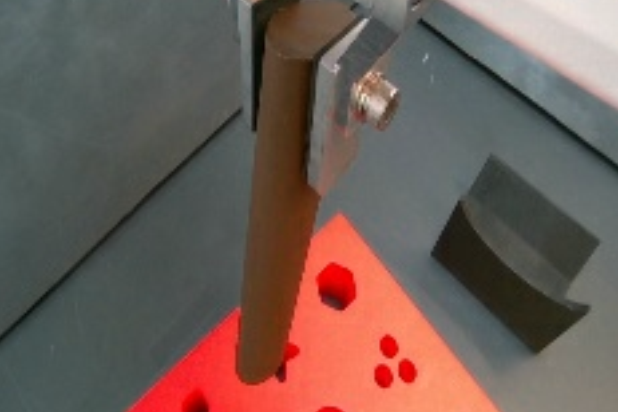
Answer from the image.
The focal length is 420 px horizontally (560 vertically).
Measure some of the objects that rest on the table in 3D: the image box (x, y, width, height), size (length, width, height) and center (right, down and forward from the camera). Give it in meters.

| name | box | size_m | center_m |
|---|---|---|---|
| black curved block | [433, 155, 166, 195] | [0.118, 0.110, 0.065] | [0.205, 0.029, 0.428] |

